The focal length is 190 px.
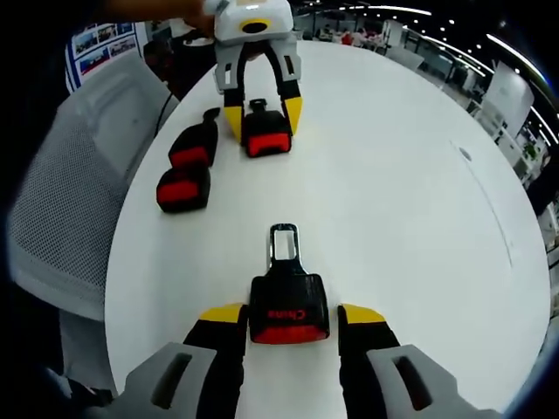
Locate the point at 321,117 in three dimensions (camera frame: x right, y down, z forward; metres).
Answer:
(0.057, -0.155, 0.257)

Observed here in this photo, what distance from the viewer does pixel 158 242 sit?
0.15 meters

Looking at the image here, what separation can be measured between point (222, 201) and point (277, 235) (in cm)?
6.6

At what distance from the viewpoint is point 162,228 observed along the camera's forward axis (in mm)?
161

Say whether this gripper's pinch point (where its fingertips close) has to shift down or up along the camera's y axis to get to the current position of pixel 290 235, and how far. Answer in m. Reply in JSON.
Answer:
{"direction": "up", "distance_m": 0.046}

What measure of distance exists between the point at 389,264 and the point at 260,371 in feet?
0.47

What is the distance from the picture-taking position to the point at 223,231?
6.33 inches

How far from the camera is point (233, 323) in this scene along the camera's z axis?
78 millimetres

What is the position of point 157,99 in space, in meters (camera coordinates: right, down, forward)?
(-0.268, -0.245, 0.262)

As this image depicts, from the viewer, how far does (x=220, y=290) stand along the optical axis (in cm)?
13.6

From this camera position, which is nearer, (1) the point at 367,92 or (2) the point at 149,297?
(2) the point at 149,297

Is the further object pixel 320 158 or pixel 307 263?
pixel 320 158

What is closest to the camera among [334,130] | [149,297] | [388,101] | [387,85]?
[149,297]

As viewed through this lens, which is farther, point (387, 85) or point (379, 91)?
point (387, 85)

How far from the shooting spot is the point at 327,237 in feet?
0.52

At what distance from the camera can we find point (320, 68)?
16.71 inches

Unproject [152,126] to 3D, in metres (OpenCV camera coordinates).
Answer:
(-0.259, -0.176, 0.260)

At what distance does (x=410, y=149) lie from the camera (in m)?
0.23

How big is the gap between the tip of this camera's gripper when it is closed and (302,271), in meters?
0.02

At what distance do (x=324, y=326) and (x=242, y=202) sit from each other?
13.0cm

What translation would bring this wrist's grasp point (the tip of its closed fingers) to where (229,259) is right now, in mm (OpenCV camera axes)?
(-51, -25, 23)

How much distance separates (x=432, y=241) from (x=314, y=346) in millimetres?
164

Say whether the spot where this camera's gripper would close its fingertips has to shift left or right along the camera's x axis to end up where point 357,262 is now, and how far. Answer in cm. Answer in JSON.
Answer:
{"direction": "right", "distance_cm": 5.8}

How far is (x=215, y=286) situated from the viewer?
13.7cm

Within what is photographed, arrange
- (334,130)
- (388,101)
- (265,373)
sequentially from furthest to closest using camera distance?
1. (388,101)
2. (334,130)
3. (265,373)

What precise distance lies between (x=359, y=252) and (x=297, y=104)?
0.18 metres

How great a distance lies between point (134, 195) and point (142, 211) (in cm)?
3.9
